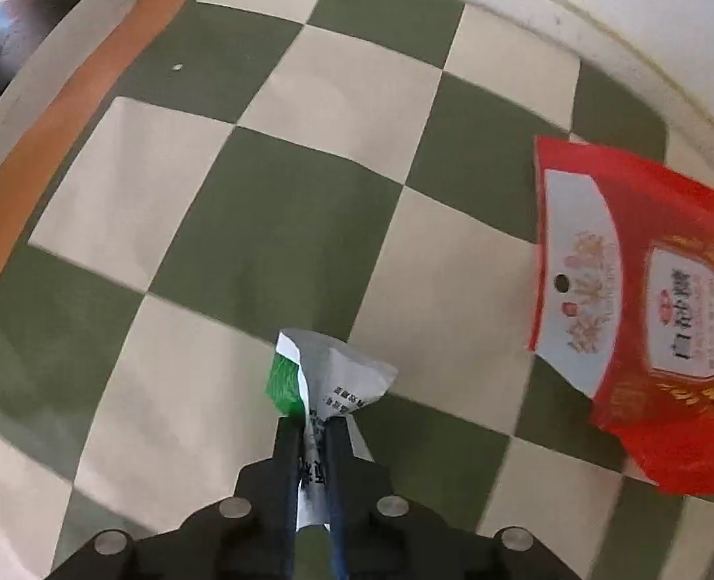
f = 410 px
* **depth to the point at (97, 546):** 53 millimetres.
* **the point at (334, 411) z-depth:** 116 millimetres.
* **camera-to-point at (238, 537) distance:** 66 millimetres.
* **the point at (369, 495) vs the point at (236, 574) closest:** The point at (236, 574).
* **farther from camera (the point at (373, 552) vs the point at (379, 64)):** The point at (379, 64).
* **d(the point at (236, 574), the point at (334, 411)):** 61 millimetres.
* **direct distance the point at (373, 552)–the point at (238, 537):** 27 millimetres.
